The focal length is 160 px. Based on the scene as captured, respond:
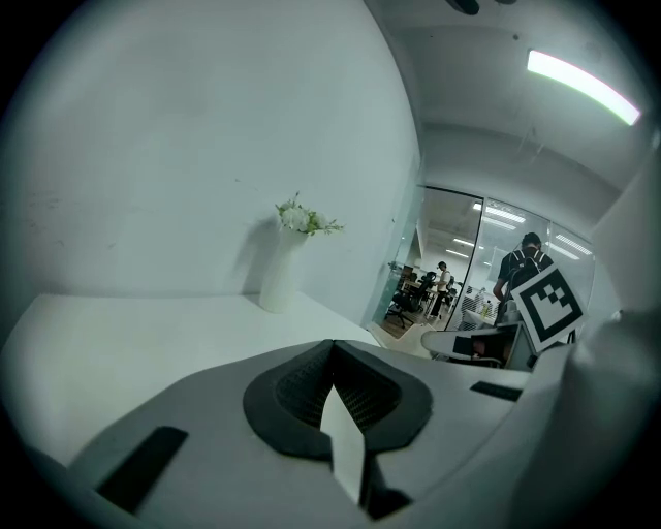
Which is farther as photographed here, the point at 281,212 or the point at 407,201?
the point at 407,201

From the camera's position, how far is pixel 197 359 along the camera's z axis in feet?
0.583

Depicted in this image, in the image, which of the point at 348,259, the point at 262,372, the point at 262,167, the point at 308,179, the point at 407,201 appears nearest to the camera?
the point at 262,372

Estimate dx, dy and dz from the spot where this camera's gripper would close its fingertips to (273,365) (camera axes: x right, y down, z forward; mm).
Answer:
(-38, 1, -38)

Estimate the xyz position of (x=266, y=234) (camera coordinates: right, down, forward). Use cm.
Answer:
(-19.4, -9.2, 45.2)

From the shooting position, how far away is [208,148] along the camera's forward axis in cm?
24.8

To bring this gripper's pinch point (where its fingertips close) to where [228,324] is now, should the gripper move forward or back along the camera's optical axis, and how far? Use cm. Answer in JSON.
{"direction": "forward", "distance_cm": 17.8}

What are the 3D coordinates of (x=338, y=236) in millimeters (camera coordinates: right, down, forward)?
(38, -136, 748)

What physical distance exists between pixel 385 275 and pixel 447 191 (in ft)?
5.099

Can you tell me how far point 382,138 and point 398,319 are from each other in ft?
9.346

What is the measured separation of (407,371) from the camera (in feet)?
0.214

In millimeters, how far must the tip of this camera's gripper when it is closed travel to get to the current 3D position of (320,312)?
418

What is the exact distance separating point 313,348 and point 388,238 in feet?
4.738

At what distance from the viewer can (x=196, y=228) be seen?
29.3cm

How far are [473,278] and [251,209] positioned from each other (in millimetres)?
2495

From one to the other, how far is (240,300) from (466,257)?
4.560m

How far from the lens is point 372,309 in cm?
157.4

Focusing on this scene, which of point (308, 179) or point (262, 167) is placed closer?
point (262, 167)

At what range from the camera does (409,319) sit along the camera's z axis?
9.137 ft

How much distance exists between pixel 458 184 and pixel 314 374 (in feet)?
8.563

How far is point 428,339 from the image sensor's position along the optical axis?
17.3 centimetres

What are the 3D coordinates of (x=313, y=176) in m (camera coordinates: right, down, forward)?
(-0.061, -0.317, 0.515)

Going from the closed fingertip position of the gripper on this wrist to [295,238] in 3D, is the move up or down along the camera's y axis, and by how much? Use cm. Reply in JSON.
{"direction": "up", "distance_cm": 12.0}

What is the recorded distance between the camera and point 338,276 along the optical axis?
33.99 inches

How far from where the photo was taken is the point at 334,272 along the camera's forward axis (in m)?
0.819

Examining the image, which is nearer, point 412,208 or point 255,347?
point 255,347

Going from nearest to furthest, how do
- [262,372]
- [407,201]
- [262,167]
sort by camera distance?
[262,372] → [262,167] → [407,201]
